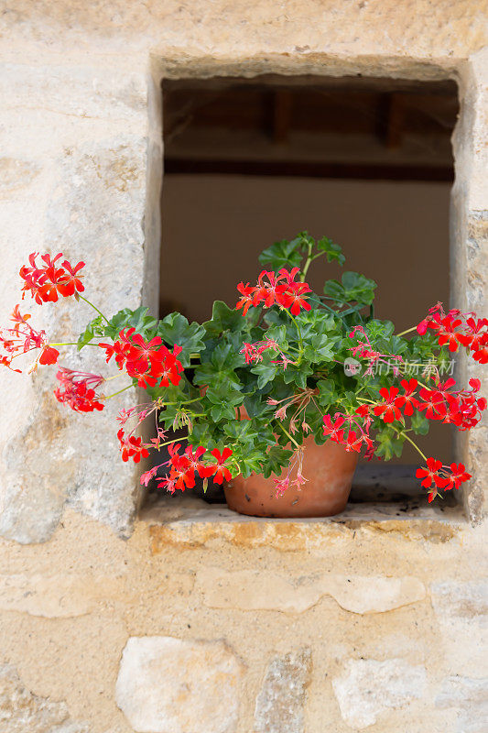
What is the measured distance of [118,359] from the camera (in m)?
1.04

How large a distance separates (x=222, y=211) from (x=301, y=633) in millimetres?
4793

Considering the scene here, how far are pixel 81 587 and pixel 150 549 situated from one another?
0.51 ft

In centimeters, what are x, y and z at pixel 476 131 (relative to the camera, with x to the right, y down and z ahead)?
(50, -51, 136)

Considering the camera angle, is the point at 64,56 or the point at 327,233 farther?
the point at 327,233

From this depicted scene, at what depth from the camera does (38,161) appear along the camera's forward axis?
1349mm

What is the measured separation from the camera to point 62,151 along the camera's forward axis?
1.35 metres

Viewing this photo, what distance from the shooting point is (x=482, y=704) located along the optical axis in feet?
4.04

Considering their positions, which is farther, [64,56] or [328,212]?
[328,212]

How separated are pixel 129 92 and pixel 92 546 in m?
0.96

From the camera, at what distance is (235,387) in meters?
1.15

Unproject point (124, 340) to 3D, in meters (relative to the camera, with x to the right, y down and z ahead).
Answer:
(-0.20, -0.04, 1.06)

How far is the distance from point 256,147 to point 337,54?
388 cm

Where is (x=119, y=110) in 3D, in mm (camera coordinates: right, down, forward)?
(-267, -549, 1354)

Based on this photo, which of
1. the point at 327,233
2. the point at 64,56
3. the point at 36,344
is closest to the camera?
the point at 36,344

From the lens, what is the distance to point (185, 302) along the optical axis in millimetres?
5609

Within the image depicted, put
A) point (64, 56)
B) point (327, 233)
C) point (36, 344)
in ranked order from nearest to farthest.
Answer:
point (36, 344), point (64, 56), point (327, 233)

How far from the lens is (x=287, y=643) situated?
124 cm

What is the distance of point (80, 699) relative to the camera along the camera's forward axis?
4.01 feet

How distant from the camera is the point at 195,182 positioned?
5.47 meters

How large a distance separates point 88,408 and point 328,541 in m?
0.55

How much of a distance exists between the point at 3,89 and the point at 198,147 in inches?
150

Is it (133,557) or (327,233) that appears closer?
(133,557)
